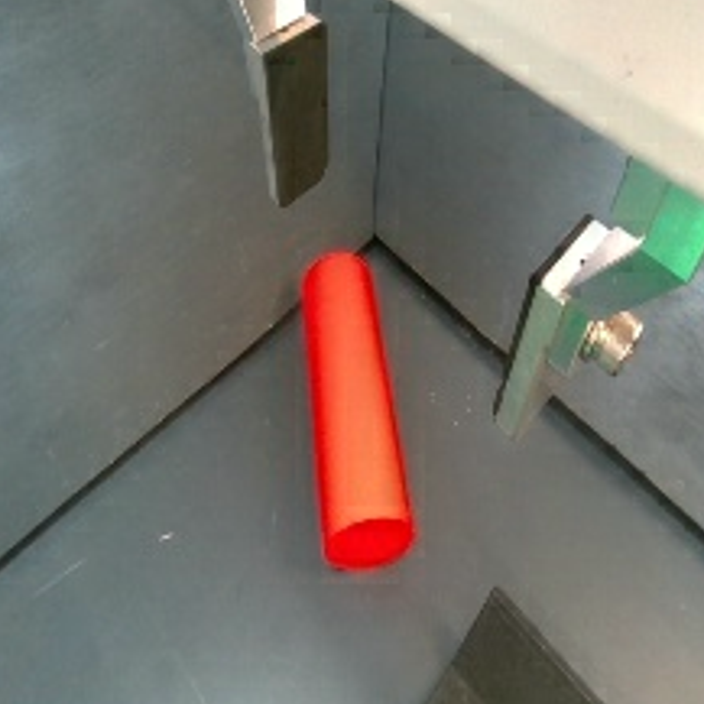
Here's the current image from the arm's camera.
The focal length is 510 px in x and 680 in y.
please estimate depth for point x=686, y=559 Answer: About 0.290 meters.
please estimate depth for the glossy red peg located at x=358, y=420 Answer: About 0.283 meters.
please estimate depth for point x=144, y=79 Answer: About 0.326 meters.
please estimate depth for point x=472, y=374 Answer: About 0.358 meters.
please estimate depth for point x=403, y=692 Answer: About 0.258 meters.
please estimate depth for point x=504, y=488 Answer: About 0.315 meters.
